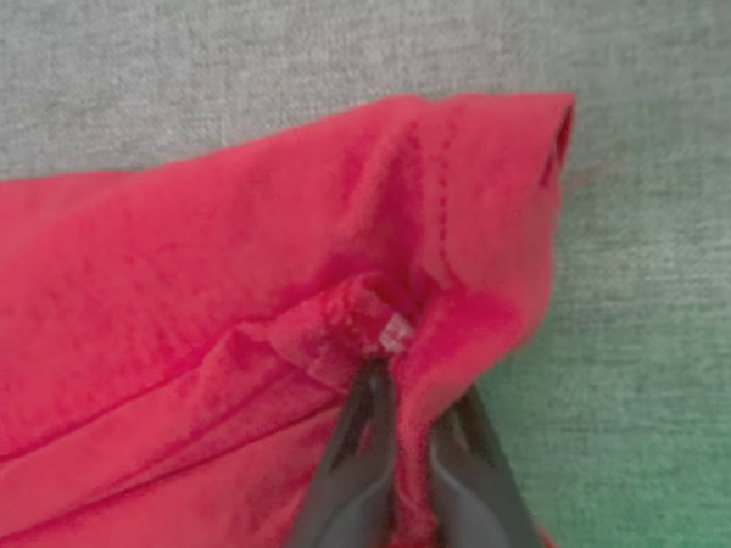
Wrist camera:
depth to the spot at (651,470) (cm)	8.5
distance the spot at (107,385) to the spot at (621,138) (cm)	9.5
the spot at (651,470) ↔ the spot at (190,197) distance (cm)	8.2
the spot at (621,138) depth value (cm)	8.7
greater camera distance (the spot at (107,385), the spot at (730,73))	spot at (107,385)
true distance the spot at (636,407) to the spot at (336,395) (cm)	4.5
